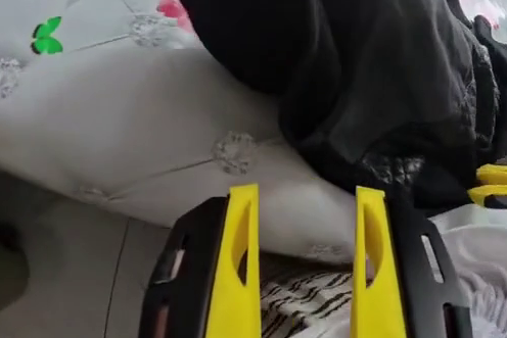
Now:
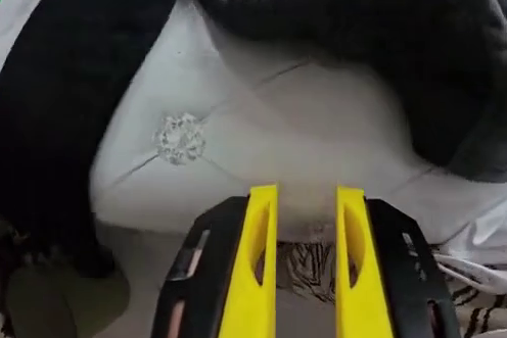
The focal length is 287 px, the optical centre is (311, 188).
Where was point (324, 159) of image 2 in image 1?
[338, 198]
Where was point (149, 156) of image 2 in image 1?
[203, 159]
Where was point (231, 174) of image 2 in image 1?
[271, 193]
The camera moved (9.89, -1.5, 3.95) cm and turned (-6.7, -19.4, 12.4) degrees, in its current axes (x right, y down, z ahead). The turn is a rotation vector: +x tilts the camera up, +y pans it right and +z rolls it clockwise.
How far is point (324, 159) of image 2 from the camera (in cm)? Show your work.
Match in image 1: (338, 198)
Lens distortion: small
Without the rotation = (338, 198) rotated by (6.7, 19.4, -12.4) degrees = (441, 146)
Disparity in x = 441 - 324 = 117 px
Pixels from centre = 441 - 311 = 130 px
Depth = (focal length * move right - pixels from centre * move ahead) / disparity = (287 * 9.89 - 130 * 3.95) / 117 = (2838.43 - 513.5) / 117 = 2324.93 / 117 = 19.9 cm
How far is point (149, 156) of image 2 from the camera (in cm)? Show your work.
Match in image 1: (203, 159)
Lens distortion: too large to triangulate
Estimated depth ≈ 18.3 cm
